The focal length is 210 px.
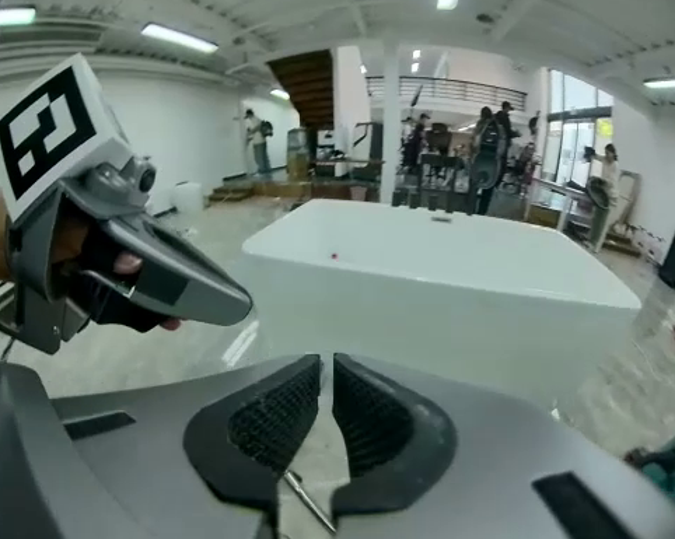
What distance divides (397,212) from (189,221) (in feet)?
11.701

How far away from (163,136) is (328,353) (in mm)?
4730

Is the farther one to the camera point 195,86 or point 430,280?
point 195,86

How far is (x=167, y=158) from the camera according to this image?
120.51 inches

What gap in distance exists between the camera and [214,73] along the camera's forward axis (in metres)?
2.875

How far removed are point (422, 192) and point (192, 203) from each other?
4325 mm

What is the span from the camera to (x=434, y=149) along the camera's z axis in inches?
142.09

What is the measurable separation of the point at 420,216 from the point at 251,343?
1.177 m

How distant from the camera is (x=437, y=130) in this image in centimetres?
339.2

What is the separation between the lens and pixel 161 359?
0.889 meters

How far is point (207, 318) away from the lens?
15.6 cm

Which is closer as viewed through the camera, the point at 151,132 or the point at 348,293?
the point at 348,293

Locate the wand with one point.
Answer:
[310, 503]

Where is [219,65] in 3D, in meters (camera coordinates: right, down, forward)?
(-2.334, -4.093, 2.795)

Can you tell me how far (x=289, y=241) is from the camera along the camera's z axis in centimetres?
98.1

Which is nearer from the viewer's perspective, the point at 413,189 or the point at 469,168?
the point at 469,168

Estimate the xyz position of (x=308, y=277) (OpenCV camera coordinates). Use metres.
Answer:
(-0.090, 0.027, 0.664)

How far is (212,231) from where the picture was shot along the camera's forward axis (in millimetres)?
2814
